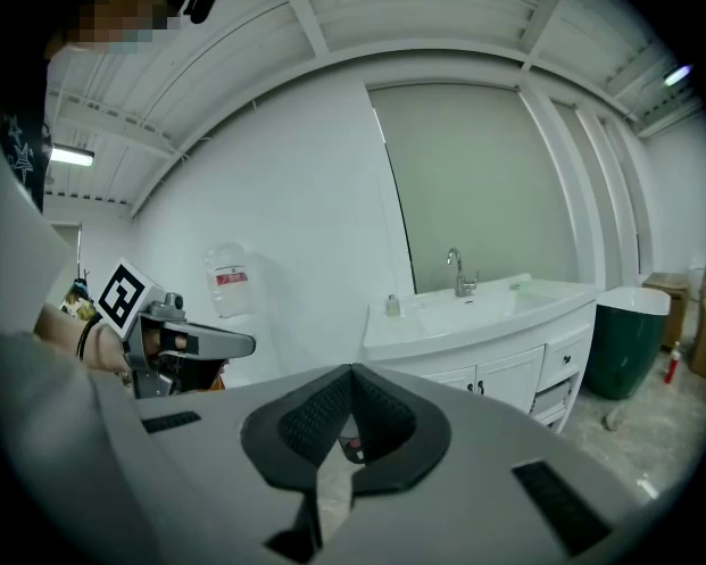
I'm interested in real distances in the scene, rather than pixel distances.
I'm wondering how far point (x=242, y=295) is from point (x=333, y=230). 72.3 cm
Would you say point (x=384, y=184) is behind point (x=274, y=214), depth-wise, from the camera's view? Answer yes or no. No
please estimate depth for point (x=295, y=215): 105.0 cm
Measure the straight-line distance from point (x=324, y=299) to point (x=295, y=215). 58.4 cm
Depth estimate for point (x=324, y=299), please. 105.1 cm
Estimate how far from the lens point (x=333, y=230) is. 100.3 cm
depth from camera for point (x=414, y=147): 99.2 cm
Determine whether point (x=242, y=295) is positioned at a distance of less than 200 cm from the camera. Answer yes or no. Yes
